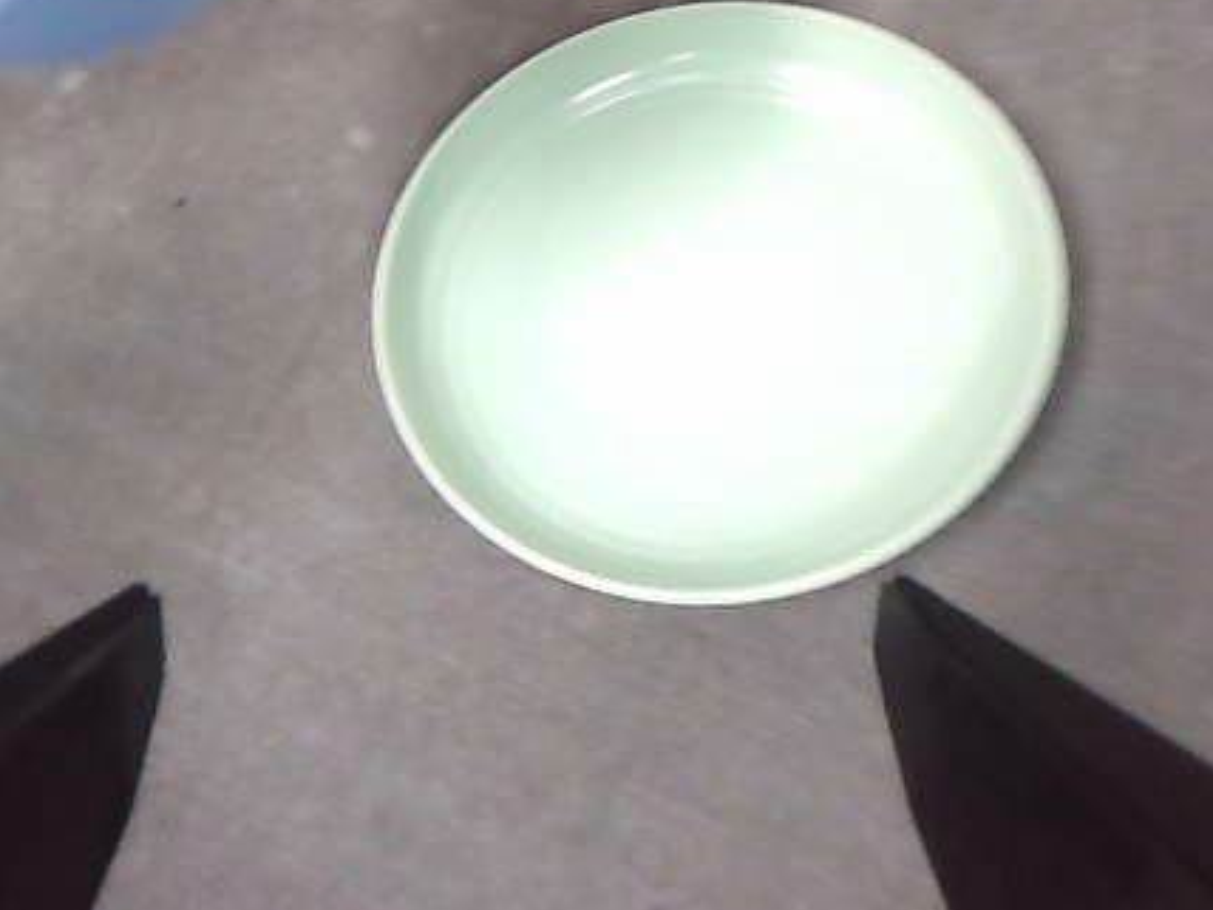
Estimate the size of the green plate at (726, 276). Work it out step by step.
Physical size ≈ 20.1 cm
Opposite edges: (375, 303), (1067, 303)
Size in pixels = 1067 − 375 = 692 px
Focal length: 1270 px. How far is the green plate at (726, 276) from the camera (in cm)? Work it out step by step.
Distance = focal length × physical size / size in pixels = 1270 × 20.1 / 692 = 36.9 cm
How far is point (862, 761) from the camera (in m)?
0.333
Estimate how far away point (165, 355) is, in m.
0.430
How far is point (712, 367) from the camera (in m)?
0.388
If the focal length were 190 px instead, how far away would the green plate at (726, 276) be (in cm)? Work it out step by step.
Distance = focal length × physical size / size in pixels = 190 × 20.1 / 692 = 5.5 cm
